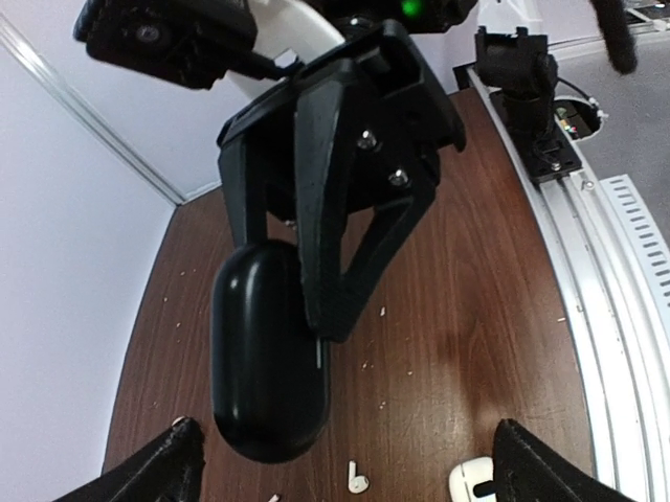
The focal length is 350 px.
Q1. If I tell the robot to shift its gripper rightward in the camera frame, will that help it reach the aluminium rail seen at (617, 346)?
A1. yes

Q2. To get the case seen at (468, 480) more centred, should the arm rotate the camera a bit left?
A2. no

